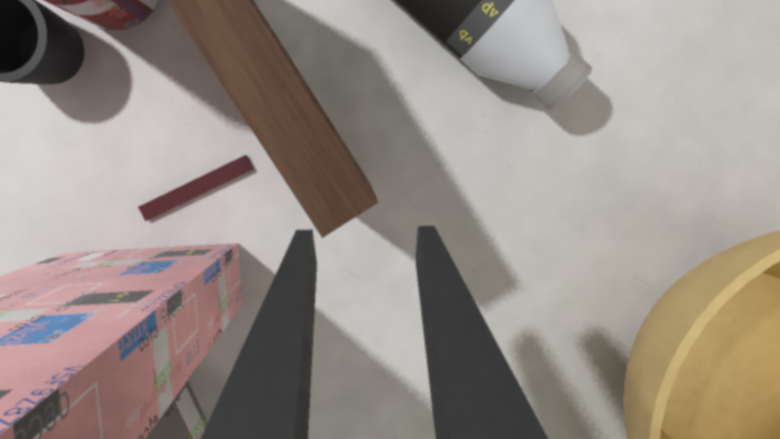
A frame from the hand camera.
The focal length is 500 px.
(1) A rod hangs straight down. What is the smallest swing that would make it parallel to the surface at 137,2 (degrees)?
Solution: 0°
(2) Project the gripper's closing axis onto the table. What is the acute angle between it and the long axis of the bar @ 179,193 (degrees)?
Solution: 24°
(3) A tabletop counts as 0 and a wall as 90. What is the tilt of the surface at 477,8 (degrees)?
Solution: 24°
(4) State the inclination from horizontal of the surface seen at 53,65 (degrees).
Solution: 85°
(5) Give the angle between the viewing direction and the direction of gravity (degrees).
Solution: 9°
